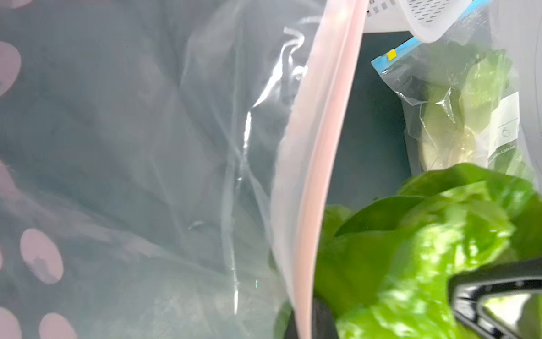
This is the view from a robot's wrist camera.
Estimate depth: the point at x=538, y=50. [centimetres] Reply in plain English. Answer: From the lens, the point at x=538, y=50 is about 53.0 centimetres away.
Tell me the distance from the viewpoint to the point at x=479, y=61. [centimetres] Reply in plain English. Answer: The point at x=479, y=61 appears at a camera distance of 34.0 centimetres.
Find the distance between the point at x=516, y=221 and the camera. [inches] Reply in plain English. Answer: The z-distance from the camera to the point at x=516, y=221 is 5.9 inches.
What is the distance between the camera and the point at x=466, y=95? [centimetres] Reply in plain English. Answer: The point at x=466, y=95 is at a depth of 33.7 centimetres.
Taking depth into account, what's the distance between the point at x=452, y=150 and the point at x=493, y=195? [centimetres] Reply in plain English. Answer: The actual distance between the point at x=452, y=150 and the point at x=493, y=195 is close to 23.2 centimetres.
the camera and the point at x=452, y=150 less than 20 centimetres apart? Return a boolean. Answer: False
